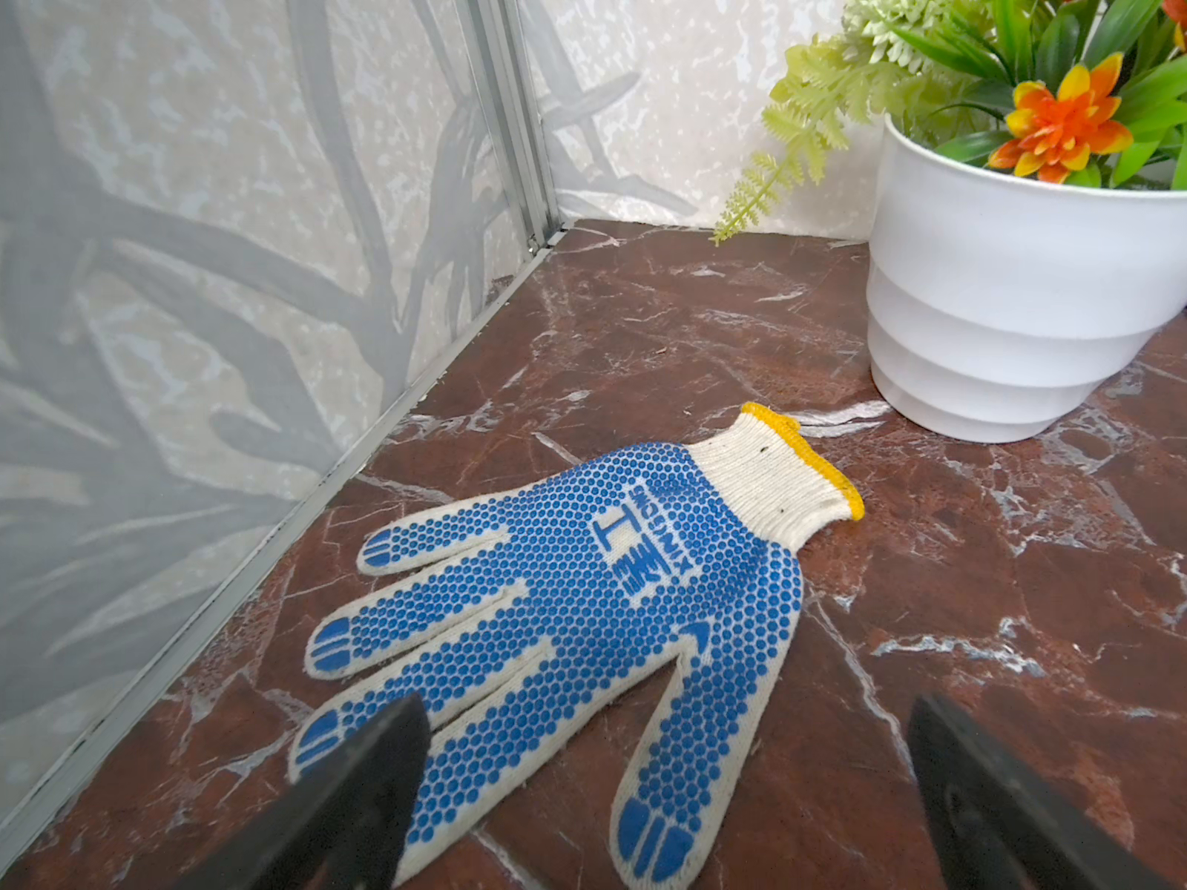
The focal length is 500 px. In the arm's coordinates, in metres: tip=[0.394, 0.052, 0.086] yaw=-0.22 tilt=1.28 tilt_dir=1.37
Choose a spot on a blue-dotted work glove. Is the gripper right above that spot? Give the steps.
Blue-dotted work glove: pixel (576, 587)
Spot straight below the gripper: (685, 818)
Offset right in the image: about -0.041 m
Offset up in the image: about 0.071 m
Image right, in the arm's axes = (cos(yaw), sin(yaw)) = (cos(-0.22), sin(-0.22)) = (0.976, -0.218)
Image up, in the arm's axes = (-sin(yaw), cos(yaw)) = (0.218, 0.976)
Move = offset right * image right + offset up * image up = -0.041 * (0.976, -0.218) + 0.071 * (0.218, 0.976) = (-0.025, 0.078) m
New position = tip + move = (0.394, 0.052) + (-0.025, 0.078) = (0.369, 0.130) m
Length of the move = sqrt((-0.025)^2 + 0.078^2) = 0.082 m
Lined up (within 0.02 m)? 0.082 >= 0.02, so no
